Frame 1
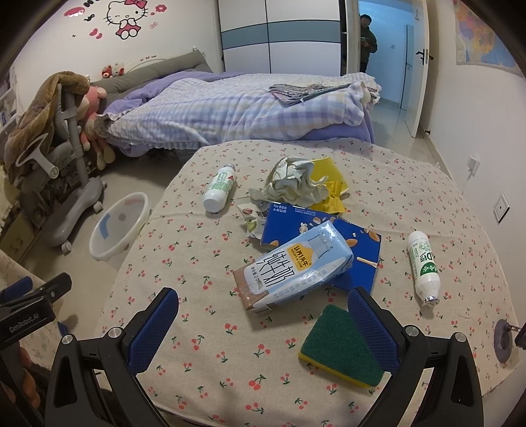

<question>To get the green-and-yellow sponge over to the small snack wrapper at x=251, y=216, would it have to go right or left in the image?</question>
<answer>left</answer>
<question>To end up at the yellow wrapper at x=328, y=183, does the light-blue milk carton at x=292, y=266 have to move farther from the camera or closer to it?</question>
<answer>farther</answer>
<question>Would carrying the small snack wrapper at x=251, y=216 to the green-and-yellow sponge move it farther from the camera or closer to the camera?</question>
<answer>closer</answer>
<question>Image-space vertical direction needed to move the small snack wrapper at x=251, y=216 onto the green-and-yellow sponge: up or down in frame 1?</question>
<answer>down</answer>
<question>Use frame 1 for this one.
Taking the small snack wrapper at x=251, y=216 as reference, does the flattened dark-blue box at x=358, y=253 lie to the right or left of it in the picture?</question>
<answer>right</answer>
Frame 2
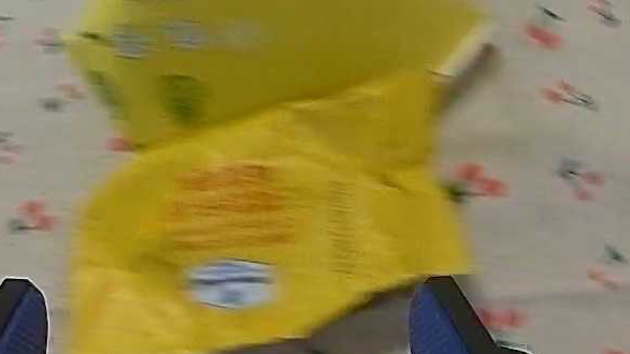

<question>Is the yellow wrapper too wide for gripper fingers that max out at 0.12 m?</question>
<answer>no</answer>
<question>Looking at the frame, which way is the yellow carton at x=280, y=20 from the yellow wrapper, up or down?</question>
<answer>up</answer>
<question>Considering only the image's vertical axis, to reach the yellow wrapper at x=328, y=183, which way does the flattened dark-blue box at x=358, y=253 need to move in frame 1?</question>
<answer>up</answer>
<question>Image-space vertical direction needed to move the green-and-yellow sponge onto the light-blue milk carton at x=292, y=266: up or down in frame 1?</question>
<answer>up</answer>
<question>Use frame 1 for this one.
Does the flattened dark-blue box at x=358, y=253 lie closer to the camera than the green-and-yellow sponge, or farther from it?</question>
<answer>farther</answer>
